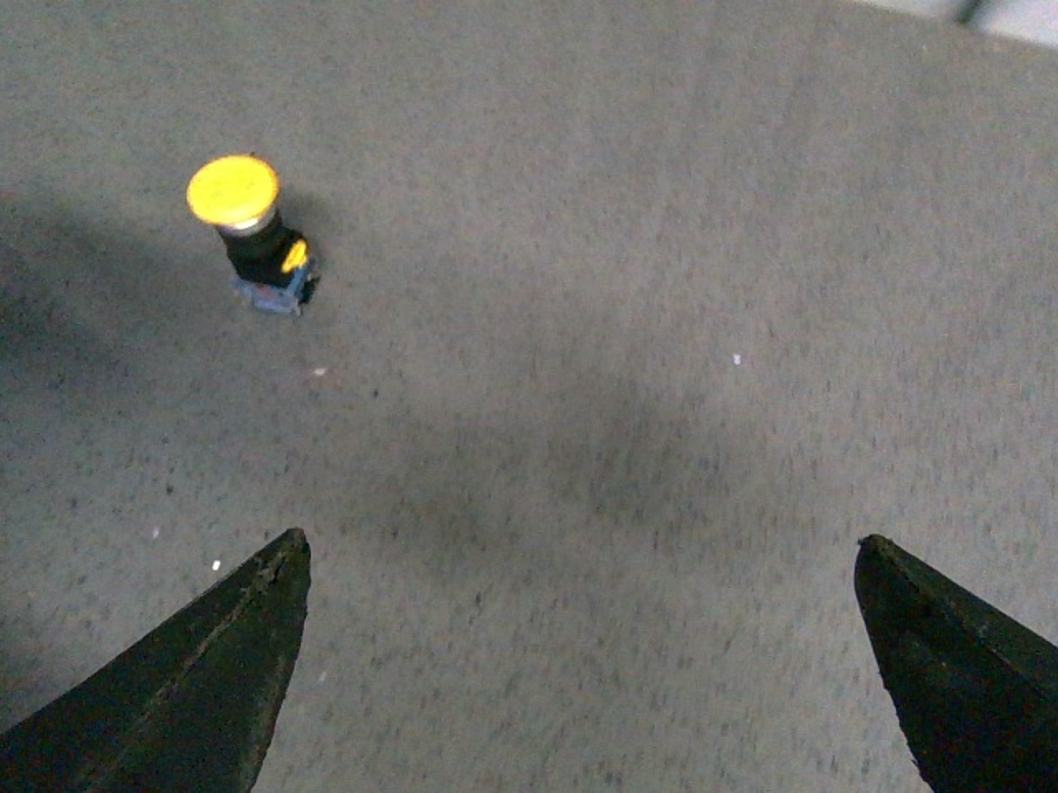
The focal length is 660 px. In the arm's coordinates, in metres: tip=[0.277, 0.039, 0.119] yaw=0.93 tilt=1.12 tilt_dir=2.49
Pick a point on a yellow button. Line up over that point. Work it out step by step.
Yellow button: pixel (233, 190)
Spot straight below the gripper: (532, 726)
Gap right in the image ≈ -0.131 m
Gap up in the image ≈ 0.191 m
Image right, in the arm's axes = (cos(yaw), sin(yaw)) = (cos(0.93), sin(0.93)) = (0.598, 0.802)
Image up, in the arm's axes = (-sin(yaw), cos(yaw)) = (-0.802, 0.598)
Move = gap right · image right + gap up · image up = -0.131 · (0.598, 0.802) + 0.191 · (-0.802, 0.598) = (-0.232, 0.009) m
Goal = tip + move = (0.277, 0.039) + (-0.232, 0.009) = (0.045, 0.048) m
Length of the move = √((-0.232)² + 0.009²) = 0.232 m
Lined up before the move (within 0.02 m)? 0.232 ≥ 0.02, so no
